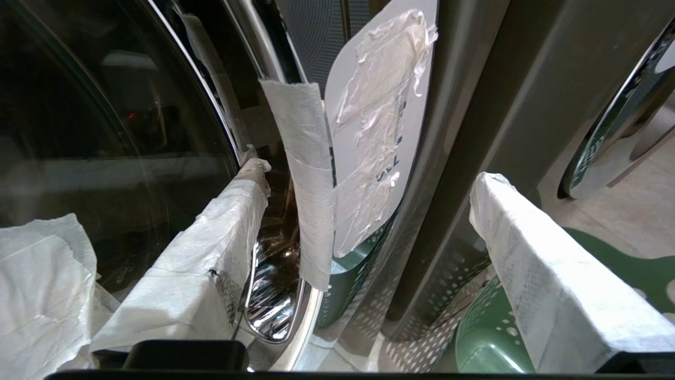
1. At what distance from the camera does the surface at (444,46) appear? (Unit: cm) Leave out the unit.
17.8
2. At what distance from the camera does the surface at (502,328) appear? (Unit: cm) Leave out the unit.
54.5
3. distance from the surface at (502,328) to the surface at (444,46)? (Unit: cm) Leave out the unit.
51.1
